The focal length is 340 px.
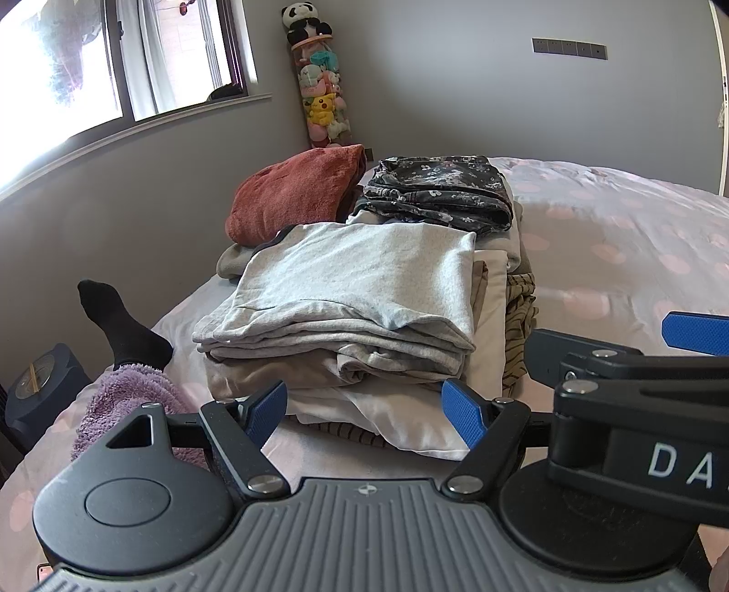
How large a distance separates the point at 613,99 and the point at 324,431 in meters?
2.070

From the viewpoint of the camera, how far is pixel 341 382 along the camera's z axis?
0.851ft

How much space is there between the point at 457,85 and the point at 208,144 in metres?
1.379

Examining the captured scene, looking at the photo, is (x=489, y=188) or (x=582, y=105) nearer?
(x=489, y=188)

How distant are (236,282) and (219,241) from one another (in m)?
1.042

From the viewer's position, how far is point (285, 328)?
26.9 centimetres

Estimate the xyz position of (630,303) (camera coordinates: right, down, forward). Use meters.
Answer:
(0.378, -0.002, 0.379)

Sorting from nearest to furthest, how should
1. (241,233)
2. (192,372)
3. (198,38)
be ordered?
1. (192,372)
2. (241,233)
3. (198,38)

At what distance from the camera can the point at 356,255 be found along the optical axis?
1.145 ft

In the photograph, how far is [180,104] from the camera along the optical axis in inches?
84.91

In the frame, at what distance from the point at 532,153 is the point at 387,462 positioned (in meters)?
1.919

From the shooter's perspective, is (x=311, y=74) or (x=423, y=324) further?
(x=311, y=74)

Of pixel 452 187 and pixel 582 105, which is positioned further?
pixel 582 105

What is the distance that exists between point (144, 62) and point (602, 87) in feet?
10.327

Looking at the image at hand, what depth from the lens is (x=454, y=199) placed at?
0.441m

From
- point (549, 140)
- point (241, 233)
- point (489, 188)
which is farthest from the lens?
point (549, 140)

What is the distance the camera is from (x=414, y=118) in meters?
1.824

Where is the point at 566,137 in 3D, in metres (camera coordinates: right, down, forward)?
(1.112, -0.930, 1.487)

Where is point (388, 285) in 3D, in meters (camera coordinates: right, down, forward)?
(0.019, -0.016, 0.289)

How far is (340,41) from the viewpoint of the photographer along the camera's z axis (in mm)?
1669

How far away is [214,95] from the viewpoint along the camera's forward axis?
4.664ft

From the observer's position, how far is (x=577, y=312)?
0.389 m

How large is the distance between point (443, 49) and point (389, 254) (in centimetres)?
186.5
